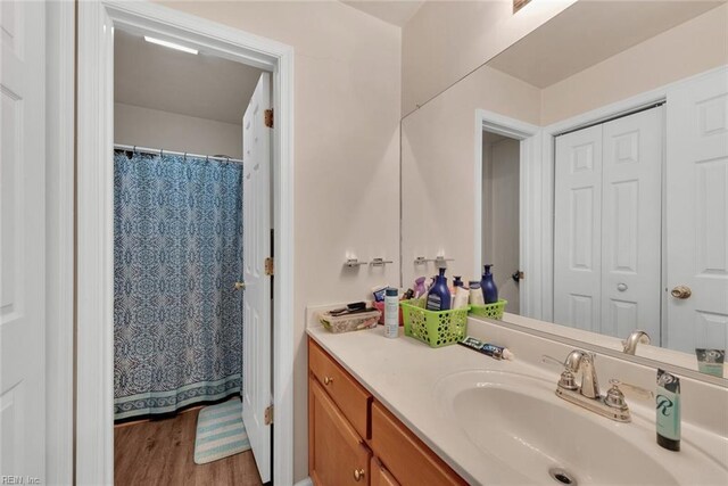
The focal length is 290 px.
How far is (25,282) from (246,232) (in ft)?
3.40

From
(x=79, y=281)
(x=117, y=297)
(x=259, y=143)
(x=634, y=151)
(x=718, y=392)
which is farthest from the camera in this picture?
(x=117, y=297)

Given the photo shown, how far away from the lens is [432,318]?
3.58 ft

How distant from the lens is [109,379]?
1041 millimetres

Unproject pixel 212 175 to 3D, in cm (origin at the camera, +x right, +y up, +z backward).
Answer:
(-116, 51, -225)

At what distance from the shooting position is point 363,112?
150 centimetres

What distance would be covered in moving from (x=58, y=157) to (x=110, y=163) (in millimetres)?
128

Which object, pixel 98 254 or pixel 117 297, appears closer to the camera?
pixel 98 254

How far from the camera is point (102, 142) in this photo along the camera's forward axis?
1012 millimetres

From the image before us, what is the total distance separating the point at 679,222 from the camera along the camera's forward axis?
0.66m

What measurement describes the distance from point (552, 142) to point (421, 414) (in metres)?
0.88

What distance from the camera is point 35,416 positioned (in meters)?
0.88

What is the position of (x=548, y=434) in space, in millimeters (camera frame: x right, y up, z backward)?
(448, -464, -715)

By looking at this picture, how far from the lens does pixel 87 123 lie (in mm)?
991

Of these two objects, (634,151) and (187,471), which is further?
(187,471)

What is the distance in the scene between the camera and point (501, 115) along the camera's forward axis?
1.10 meters

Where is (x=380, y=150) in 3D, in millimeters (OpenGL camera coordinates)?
(86, 482, -1540)

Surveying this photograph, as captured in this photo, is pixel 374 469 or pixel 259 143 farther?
pixel 259 143

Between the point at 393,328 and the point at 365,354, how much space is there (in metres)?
0.22

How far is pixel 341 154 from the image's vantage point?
4.69 ft

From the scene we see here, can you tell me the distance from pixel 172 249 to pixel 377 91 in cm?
176

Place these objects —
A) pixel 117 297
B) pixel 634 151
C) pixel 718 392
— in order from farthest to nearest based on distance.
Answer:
pixel 117 297, pixel 634 151, pixel 718 392

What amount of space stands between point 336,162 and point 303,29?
1.99 ft
